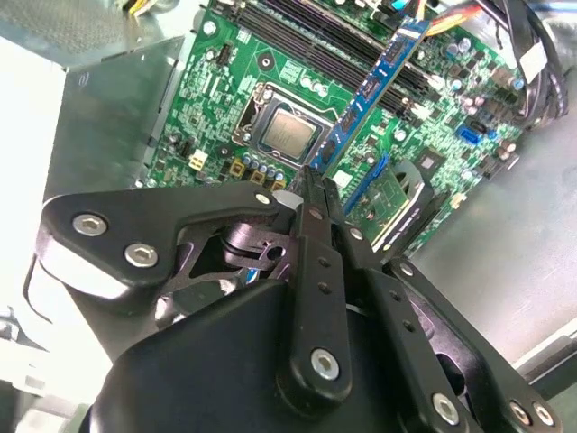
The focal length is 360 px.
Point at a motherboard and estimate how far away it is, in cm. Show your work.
Position in the image: (275, 71)
Edge pixels: (185, 68), (511, 167)
Apparent size = √((511 - 185)² + (167 - 68)²) = 341 px
Physical size ≈ 25.2 cm
Depth = focal length · physical size / apparent size = 360 · 25.2 / 341 = 26.6 cm
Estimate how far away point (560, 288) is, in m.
0.193
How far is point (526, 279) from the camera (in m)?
0.221
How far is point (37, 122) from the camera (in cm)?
13.0
